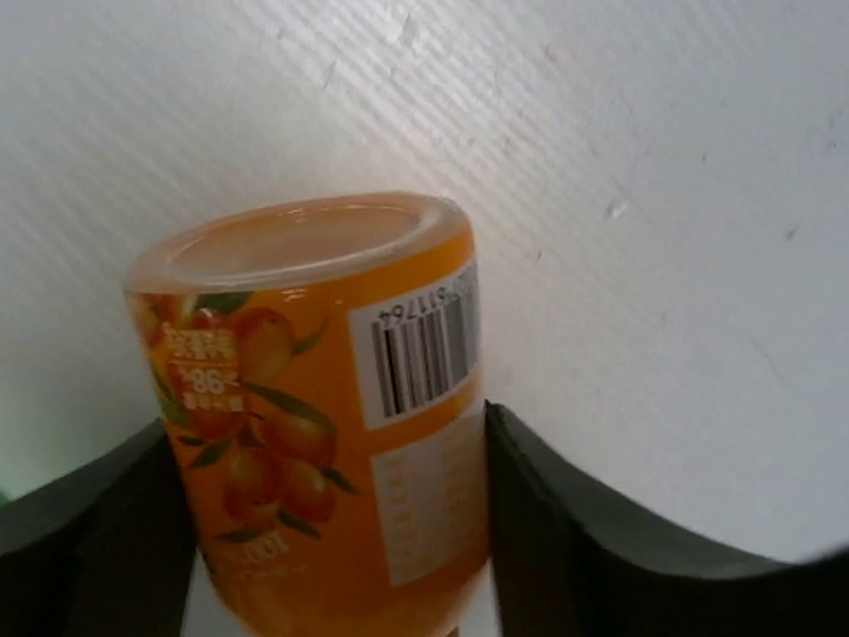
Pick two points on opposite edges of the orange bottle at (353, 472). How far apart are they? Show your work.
Actual size ≈ 5.4 cm
Endpoints: (182, 480), (486, 466)
Size in pixels = √((486 - 182)² + (480 - 466)²) = 304 px
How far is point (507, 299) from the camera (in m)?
0.170
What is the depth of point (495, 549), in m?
0.128
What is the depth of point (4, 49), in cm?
14.7
